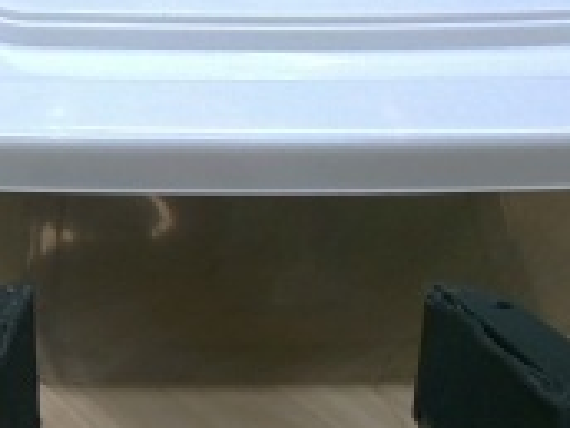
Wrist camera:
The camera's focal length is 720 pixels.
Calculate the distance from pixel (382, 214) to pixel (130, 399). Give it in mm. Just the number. 115
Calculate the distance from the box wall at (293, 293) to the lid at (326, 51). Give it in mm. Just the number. 66
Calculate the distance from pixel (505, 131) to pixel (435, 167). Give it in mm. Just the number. 13
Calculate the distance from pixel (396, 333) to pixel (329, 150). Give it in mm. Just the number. 103
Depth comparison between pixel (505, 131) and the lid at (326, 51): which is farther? lid at (326, 51)
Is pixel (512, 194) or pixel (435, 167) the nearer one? pixel (435, 167)
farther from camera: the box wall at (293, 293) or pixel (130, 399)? pixel (130, 399)
